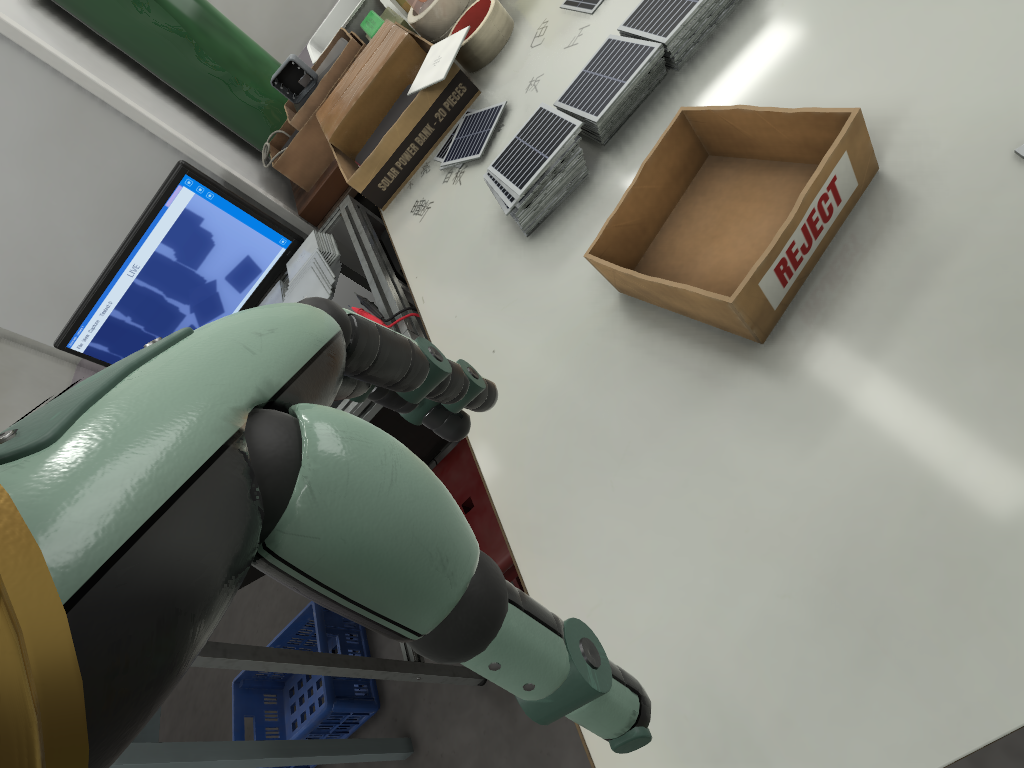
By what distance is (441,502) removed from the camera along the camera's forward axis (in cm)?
8.6

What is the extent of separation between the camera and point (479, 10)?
2.548 feet

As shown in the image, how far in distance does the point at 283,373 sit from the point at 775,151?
0.388 m

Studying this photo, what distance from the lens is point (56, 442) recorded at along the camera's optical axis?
0.057 m

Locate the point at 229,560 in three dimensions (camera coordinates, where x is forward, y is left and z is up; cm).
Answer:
(6.2, 3.1, -1.9)

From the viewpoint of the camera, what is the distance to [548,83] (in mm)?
632

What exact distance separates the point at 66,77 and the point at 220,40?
11.41 inches

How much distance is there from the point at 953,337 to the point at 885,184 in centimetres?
10.8

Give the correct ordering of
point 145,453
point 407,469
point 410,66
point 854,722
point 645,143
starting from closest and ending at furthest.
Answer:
point 145,453 → point 407,469 → point 854,722 → point 645,143 → point 410,66

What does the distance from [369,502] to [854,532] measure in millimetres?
271

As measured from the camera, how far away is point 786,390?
317 mm

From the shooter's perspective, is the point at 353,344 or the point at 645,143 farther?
the point at 645,143

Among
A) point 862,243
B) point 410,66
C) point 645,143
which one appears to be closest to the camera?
point 862,243

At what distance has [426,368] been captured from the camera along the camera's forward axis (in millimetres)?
146

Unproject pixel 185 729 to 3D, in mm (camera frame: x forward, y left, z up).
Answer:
(2015, 1167, -1235)

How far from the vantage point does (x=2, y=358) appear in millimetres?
3048

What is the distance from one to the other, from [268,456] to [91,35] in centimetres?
128.2

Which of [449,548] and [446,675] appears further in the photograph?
[446,675]

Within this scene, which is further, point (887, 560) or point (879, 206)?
point (879, 206)

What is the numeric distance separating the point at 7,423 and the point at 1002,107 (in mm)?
3739

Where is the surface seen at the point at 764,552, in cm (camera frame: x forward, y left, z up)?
(29.0, -13.0, -8.7)

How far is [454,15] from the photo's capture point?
795 millimetres

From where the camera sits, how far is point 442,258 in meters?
0.626
